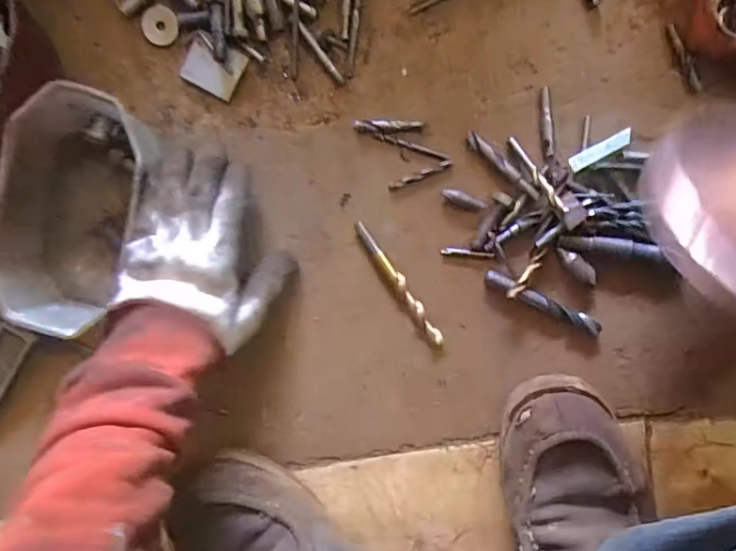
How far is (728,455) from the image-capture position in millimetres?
452

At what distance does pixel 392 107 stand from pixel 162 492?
336 millimetres

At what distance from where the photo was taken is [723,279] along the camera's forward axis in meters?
0.274

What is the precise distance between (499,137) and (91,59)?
353 millimetres

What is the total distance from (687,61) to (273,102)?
34.5cm

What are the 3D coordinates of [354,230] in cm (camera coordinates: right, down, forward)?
(-1.1, -3.9, 45.9)

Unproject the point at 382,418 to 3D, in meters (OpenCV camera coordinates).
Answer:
(0.014, 0.128, 0.470)

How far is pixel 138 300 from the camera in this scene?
1.271 ft

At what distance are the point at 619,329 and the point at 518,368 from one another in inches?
3.72

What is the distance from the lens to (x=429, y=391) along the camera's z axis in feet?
1.526

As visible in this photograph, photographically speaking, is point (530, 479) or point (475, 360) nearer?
point (530, 479)

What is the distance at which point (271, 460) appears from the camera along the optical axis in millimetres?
478

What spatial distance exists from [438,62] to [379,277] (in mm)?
188

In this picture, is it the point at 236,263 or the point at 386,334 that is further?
the point at 386,334

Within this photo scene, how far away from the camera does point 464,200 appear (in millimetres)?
446

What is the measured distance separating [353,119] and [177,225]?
0.169 m

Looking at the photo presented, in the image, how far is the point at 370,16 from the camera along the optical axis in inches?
17.05

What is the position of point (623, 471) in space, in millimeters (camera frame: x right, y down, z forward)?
(202, 155, 405)

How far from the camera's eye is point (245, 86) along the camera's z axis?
456mm

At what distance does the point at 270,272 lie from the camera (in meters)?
0.439
